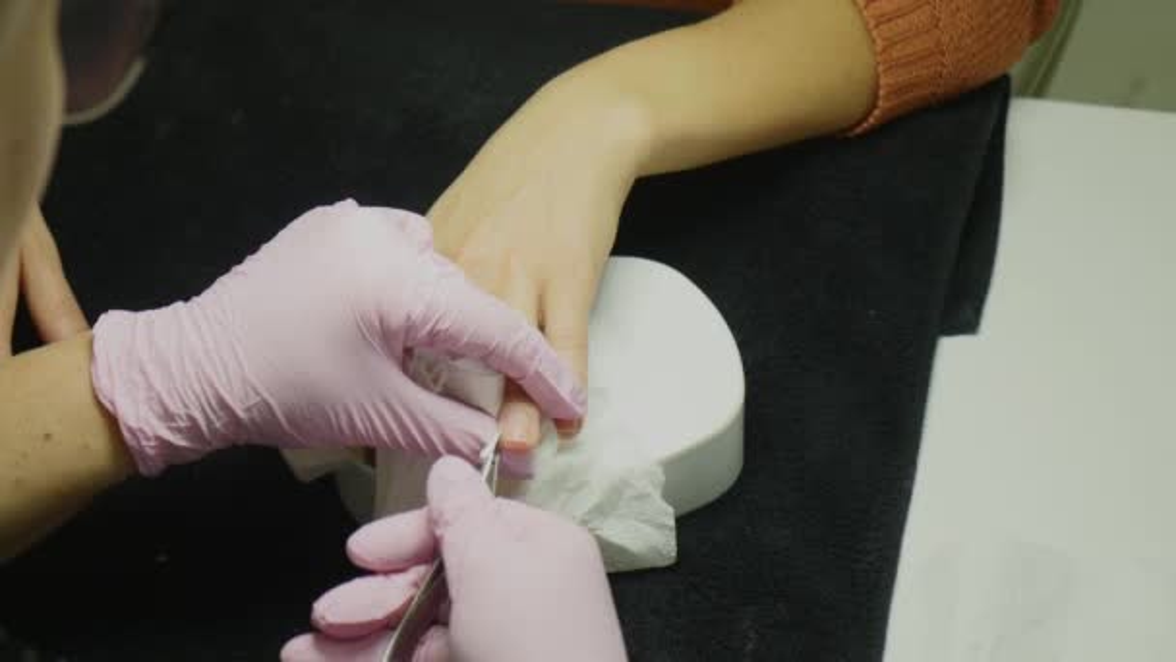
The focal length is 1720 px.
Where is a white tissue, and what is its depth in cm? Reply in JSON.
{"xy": [561, 473], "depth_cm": 71.6}
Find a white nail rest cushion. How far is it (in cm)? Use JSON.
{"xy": [625, 413], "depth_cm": 73.5}
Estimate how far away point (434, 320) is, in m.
0.68
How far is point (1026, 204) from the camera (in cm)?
87.3
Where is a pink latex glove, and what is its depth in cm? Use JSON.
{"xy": [320, 347], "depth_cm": 69.4}
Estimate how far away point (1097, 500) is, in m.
0.76
